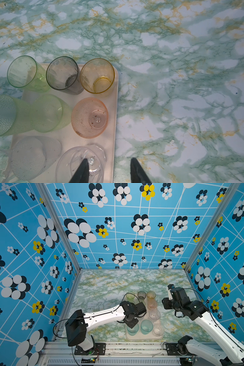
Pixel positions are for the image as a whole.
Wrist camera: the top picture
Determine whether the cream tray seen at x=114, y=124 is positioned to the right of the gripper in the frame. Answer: yes
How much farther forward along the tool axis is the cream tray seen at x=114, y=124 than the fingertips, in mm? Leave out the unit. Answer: 168
